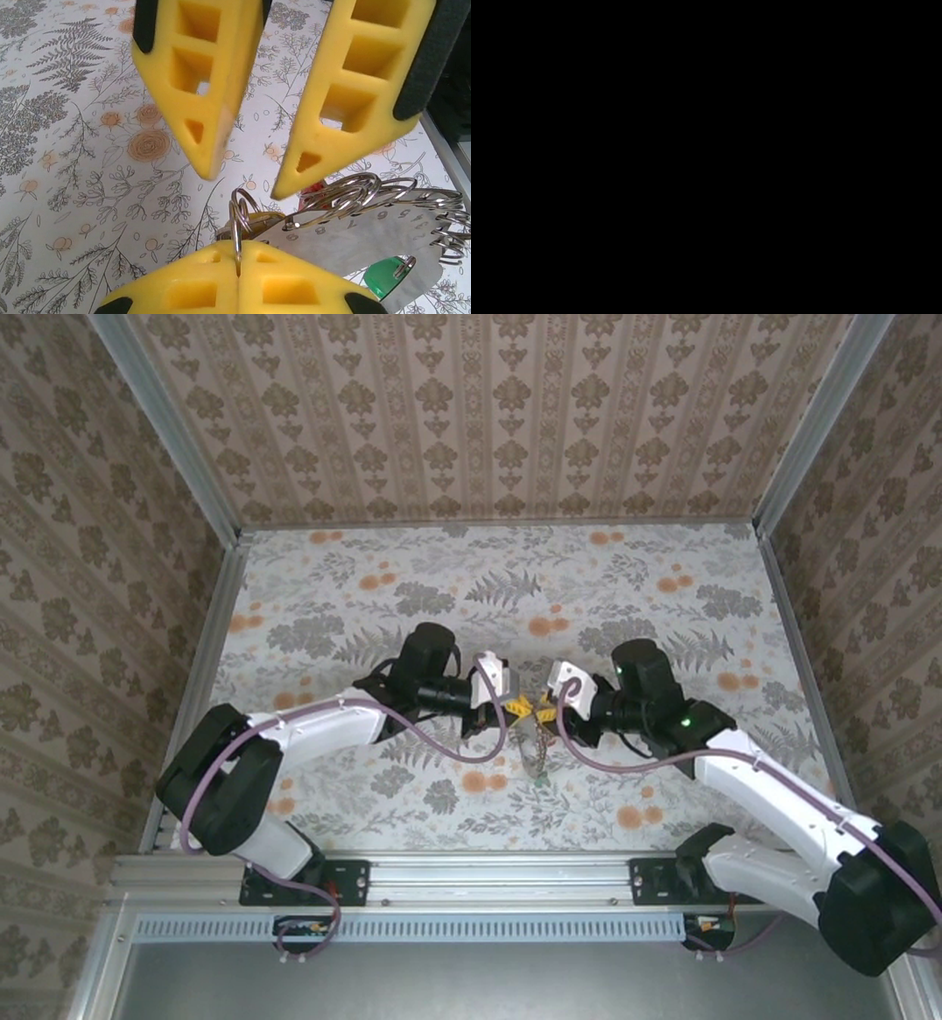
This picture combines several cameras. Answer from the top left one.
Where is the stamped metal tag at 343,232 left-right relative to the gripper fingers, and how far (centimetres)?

right 3.1 centimetres

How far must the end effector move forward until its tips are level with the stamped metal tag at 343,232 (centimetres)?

0.9 centimetres

